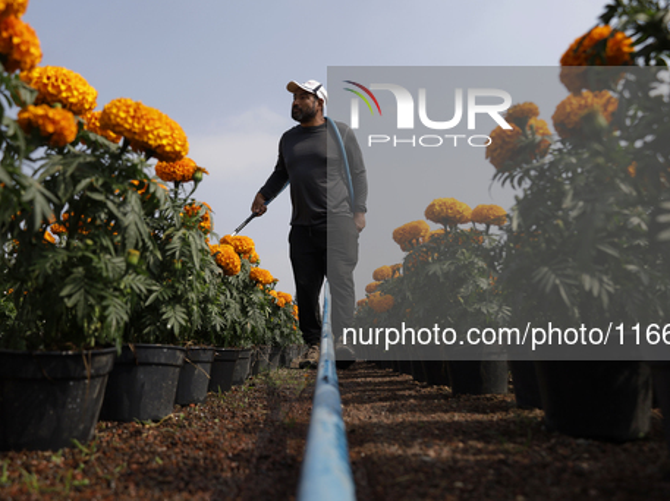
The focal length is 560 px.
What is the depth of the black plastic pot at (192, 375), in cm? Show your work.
Endpoints: (199, 347), (189, 404)
True size ≈ 38.1 cm
Size in pixels = sqrt((199 - 189)^2 + (404 - 347)^2) = 58 px
Depth = focal length * true size / size in pixels = 560 * 38.1 / 58 = 367.9 cm
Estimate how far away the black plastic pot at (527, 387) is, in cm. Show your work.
Endpoints: (521, 360), (529, 409)
True size ≈ 26.1 cm
Size in pixels = sqrt((529 - 521)^2 + (409 - 360)^2) = 50 px
Depth = focal length * true size / size in pixels = 560 * 26.1 / 50 = 292.3 cm
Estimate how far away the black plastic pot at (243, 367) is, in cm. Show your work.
Endpoints: (246, 348), (238, 385)
True size ≈ 36.2 cm
Size in pixels = sqrt((246 - 238)^2 + (385 - 348)^2) = 38 px
Depth = focal length * true size / size in pixels = 560 * 36.2 / 38 = 533.5 cm
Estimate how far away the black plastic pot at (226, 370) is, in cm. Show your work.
Endpoints: (227, 348), (218, 392)
True size ≈ 35.4 cm
Size in pixels = sqrt((227 - 218)^2 + (392 - 348)^2) = 45 px
Depth = focal length * true size / size in pixels = 560 * 35.4 / 45 = 440.5 cm
